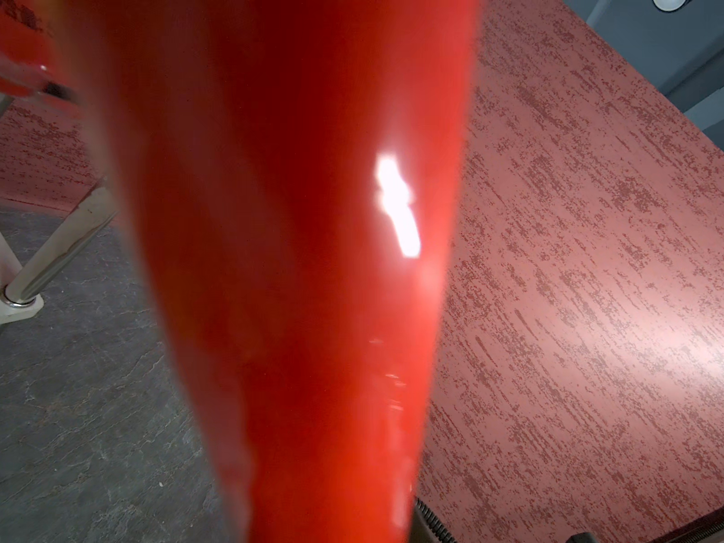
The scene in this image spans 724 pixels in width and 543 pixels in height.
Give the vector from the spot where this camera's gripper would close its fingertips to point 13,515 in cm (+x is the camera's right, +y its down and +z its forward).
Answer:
(-31.5, 16.2, 16.2)

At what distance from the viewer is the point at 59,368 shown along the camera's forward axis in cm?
35.1

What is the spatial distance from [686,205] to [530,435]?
0.46 meters

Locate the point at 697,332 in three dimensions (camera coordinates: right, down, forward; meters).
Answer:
(0.558, 0.095, 0.569)

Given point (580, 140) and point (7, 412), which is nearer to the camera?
point (7, 412)

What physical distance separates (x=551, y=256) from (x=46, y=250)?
754 millimetres

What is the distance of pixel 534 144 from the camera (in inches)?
24.66

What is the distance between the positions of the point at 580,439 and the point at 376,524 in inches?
27.66

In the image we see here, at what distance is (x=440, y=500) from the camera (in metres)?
0.64

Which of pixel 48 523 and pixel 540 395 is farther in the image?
pixel 540 395

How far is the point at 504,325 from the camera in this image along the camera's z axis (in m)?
0.62

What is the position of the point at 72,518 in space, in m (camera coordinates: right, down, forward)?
(-0.301, 0.239, 0.290)

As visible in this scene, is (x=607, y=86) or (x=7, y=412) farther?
(x=607, y=86)

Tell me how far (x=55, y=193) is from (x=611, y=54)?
101.4 centimetres

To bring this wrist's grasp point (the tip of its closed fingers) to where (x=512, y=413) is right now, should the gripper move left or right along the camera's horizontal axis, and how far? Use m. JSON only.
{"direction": "right", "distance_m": 0.295}

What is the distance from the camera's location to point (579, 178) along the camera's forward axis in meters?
0.61

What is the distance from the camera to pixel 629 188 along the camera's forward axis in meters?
0.59

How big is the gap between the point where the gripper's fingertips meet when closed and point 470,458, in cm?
65.0

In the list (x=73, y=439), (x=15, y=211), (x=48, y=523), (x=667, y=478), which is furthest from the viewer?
(x=667, y=478)

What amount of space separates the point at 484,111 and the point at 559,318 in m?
0.41

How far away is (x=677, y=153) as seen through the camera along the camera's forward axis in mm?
582

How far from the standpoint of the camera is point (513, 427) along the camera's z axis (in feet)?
2.02

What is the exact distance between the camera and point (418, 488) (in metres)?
0.65

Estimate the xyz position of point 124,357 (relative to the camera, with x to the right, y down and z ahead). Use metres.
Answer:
(-0.362, 0.122, 0.433)

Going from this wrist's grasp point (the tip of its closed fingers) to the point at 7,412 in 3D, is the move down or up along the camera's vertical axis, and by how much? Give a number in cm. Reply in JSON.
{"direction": "down", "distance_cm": 8.9}

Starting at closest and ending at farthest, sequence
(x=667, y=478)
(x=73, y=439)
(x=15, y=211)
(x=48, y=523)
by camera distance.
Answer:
(x=48, y=523)
(x=73, y=439)
(x=15, y=211)
(x=667, y=478)

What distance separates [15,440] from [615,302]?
87.2 centimetres
